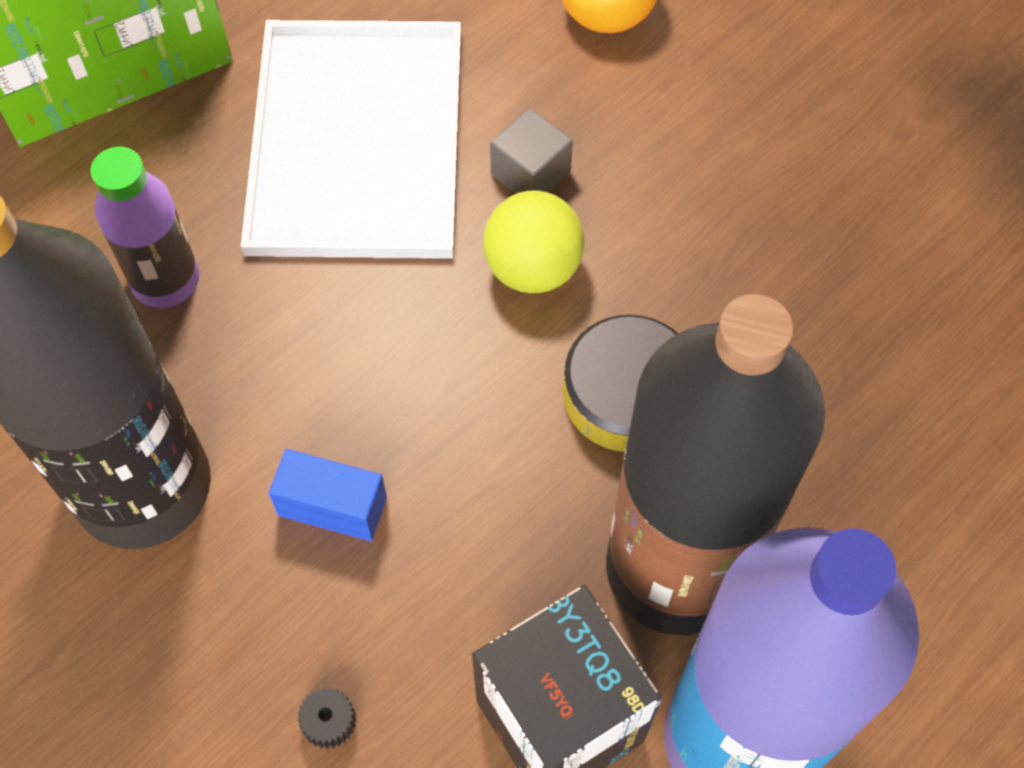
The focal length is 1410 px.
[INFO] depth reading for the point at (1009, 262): 959 mm.
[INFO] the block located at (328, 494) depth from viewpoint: 843 mm.
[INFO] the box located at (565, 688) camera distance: 722 mm.
